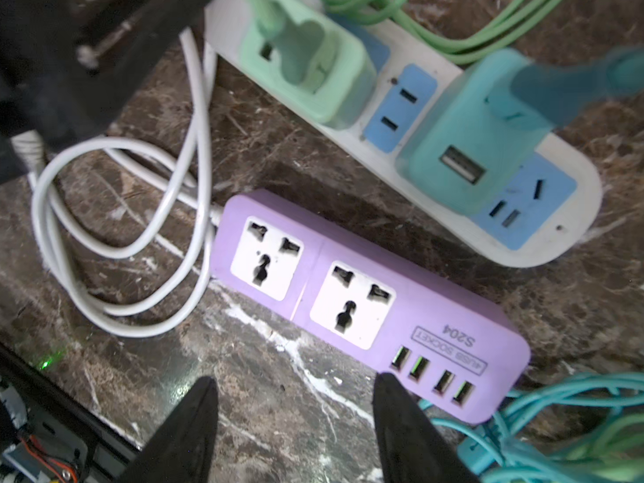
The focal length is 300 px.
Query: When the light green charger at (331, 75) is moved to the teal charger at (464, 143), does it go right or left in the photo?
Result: right
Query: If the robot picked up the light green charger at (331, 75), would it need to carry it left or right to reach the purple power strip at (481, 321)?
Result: right
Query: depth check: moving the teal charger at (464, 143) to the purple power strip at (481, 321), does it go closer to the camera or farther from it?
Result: farther
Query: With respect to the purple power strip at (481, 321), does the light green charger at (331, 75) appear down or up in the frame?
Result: up
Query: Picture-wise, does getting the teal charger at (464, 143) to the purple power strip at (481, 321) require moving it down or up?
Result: down
